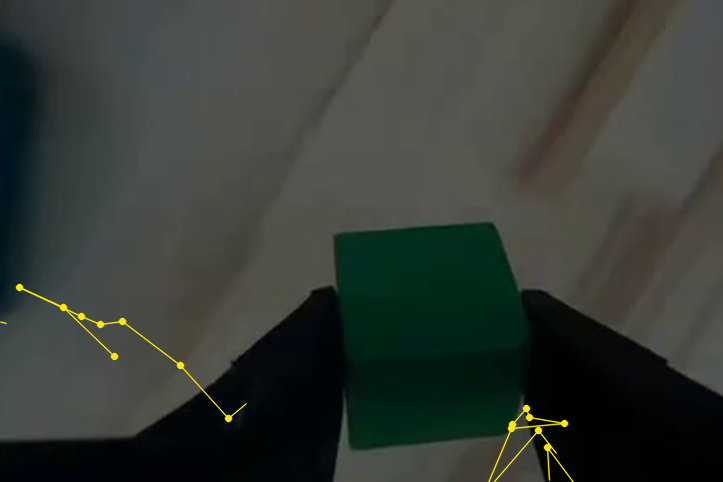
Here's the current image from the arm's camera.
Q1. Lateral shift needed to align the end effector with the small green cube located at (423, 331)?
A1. 0.3cm to the left

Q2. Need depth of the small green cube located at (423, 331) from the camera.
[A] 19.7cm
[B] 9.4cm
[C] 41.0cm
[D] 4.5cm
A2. B

